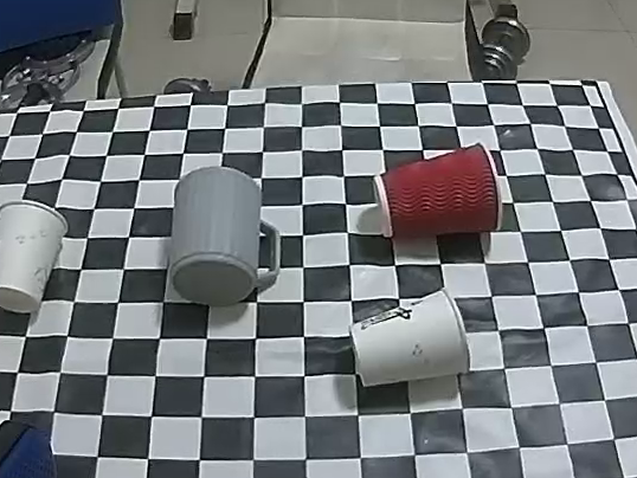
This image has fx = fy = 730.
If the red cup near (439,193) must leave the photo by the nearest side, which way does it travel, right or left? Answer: Right.
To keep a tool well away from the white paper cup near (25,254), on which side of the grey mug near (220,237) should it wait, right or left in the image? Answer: Right.
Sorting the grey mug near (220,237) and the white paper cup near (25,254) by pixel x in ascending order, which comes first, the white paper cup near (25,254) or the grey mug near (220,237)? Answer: The white paper cup.
